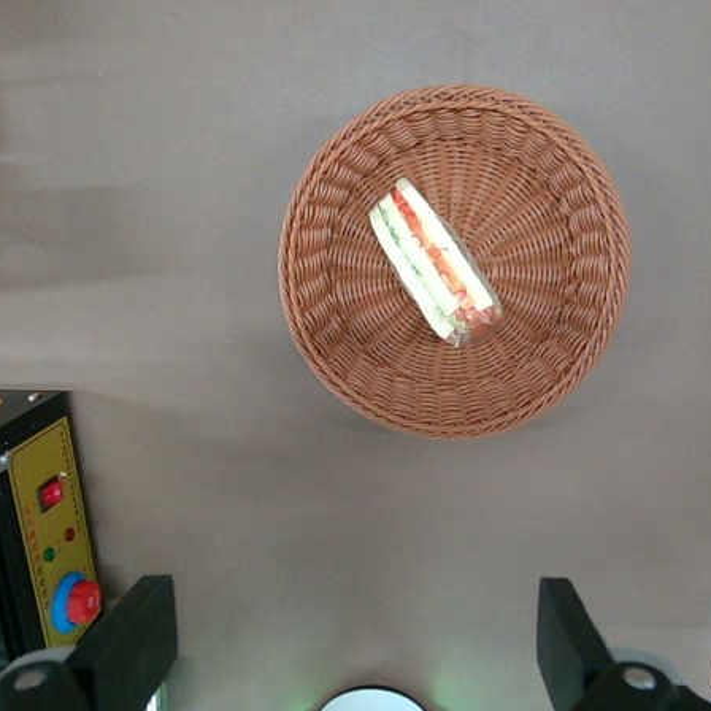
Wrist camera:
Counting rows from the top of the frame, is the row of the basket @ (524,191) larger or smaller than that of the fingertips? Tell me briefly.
The row number is smaller for the basket @ (524,191).
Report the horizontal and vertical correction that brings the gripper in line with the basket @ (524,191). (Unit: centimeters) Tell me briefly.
Jog 11.5cm to the right and 16.0cm up.
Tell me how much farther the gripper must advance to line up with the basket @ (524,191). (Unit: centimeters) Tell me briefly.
39.9cm.
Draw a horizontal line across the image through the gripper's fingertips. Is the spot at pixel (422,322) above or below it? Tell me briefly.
The spot at pixel (422,322) appears above the gripper's fingertips in the image.
